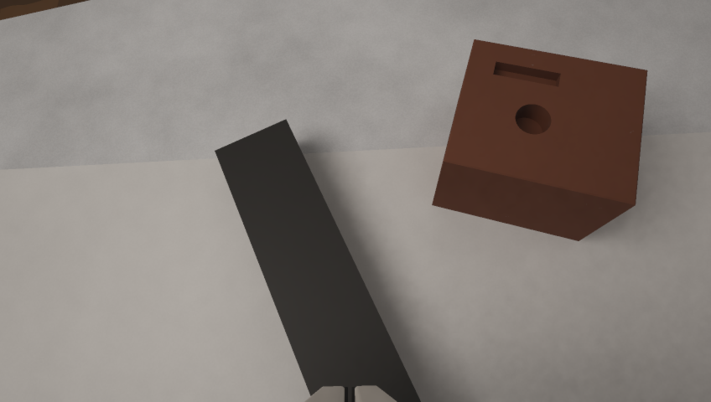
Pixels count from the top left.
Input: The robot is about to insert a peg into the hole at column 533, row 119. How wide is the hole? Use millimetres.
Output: 12
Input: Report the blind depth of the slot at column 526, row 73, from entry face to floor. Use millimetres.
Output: 4
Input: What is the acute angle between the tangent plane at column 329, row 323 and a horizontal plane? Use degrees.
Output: 0
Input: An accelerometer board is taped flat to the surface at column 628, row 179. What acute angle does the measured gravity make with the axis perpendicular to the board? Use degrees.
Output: 0
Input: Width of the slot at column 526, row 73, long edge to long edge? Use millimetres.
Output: 6
